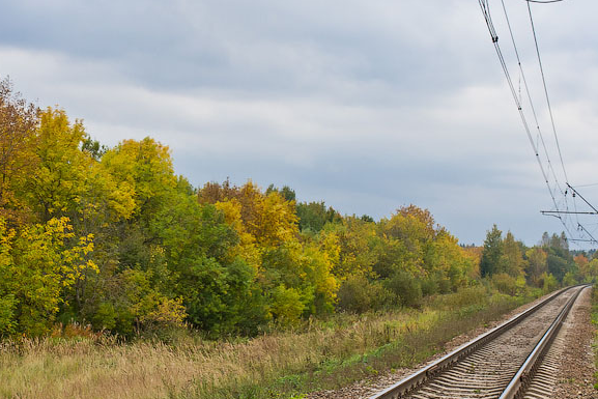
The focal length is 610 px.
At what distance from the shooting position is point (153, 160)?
39225mm

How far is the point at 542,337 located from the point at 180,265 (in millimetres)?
19524

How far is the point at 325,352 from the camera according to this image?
1720 cm

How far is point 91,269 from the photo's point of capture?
2975 cm

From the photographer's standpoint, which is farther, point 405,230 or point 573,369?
point 405,230

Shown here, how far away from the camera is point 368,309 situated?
165 ft

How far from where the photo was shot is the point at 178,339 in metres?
28.6

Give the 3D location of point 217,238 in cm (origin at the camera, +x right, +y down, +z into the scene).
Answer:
(-507, 245, 3746)

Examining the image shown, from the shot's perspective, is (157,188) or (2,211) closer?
(2,211)

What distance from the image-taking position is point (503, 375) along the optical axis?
1451cm

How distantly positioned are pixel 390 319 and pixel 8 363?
68.2 feet

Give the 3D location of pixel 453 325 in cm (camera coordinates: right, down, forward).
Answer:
(635, 530, 2628)

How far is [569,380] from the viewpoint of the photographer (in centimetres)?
1457

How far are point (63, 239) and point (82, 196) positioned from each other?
2.90 metres

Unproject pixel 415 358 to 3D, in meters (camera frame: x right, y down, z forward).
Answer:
(3.02, 4.19, 16.46)

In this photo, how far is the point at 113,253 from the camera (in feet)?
106

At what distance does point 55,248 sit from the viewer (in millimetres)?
27398

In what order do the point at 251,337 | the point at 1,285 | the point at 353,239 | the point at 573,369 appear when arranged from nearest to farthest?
1. the point at 573,369
2. the point at 1,285
3. the point at 251,337
4. the point at 353,239

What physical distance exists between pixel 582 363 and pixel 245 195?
46.4 meters

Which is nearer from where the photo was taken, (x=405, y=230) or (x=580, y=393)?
(x=580, y=393)

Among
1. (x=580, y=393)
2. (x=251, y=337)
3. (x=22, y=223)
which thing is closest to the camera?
(x=580, y=393)

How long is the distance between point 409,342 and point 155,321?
17070 mm

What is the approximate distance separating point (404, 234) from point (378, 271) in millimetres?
11695
